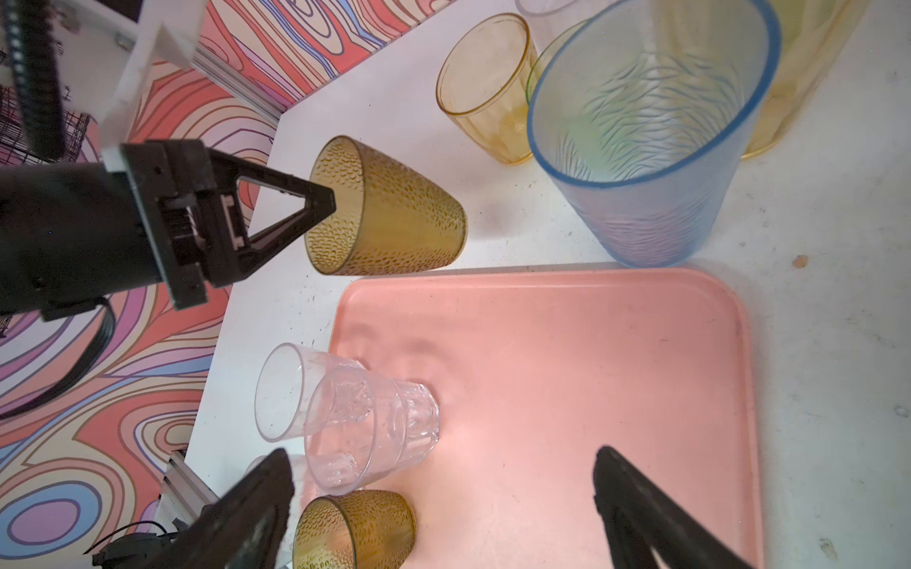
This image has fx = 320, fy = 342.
Q: If the arm must stay on the far side of the ribbed blue-grey plastic tumbler @ column 653, row 87 from the dimpled olive-brown tumbler @ column 396, row 226, which side of the ribbed blue-grey plastic tumbler @ column 653, row 87 should it be on, left or right?
A: right
Q: Splitting the picture with one vertical line so the ribbed blue-grey plastic tumbler @ column 653, row 87 and the dimpled olive-brown tumbler @ column 396, row 226 land on different sides, which side gets the dimpled olive-brown tumbler @ column 396, row 226: right or left?
A: left
